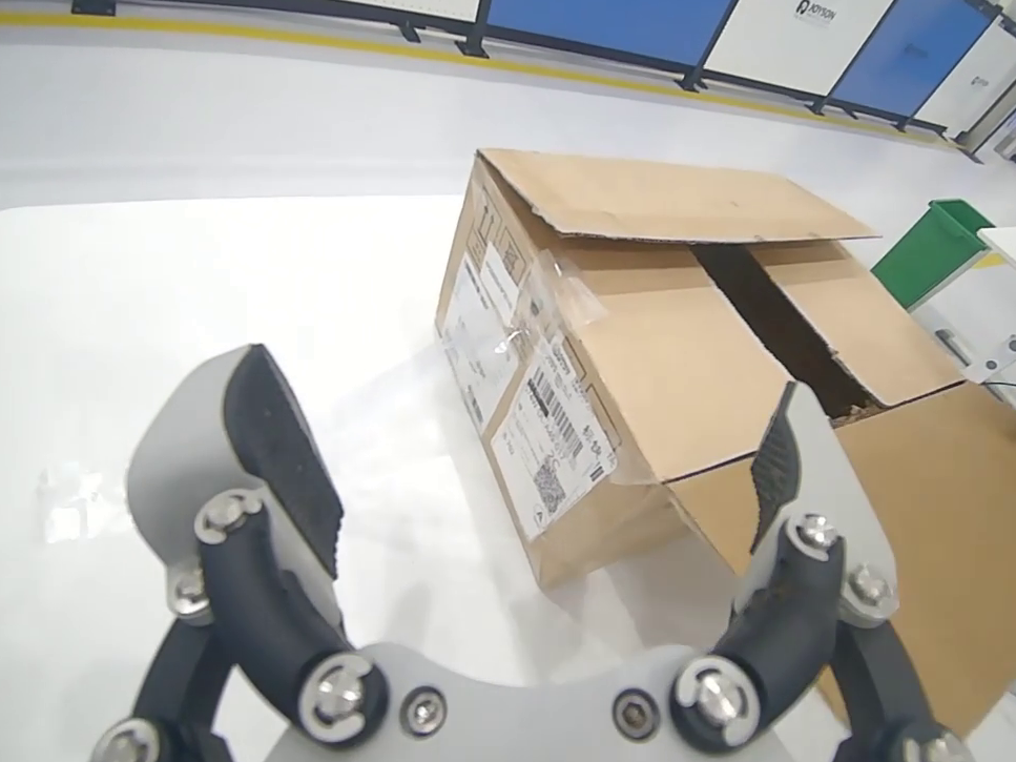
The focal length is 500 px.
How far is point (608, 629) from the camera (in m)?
0.325
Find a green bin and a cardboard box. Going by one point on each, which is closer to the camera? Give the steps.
Green bin: pixel (942, 242), depth ≈ 171.8 cm
Cardboard box: pixel (625, 314), depth ≈ 26.7 cm
Compare the depths: 26.7 < 171.8
Answer: cardboard box
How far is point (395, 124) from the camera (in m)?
1.841
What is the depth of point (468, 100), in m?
2.134
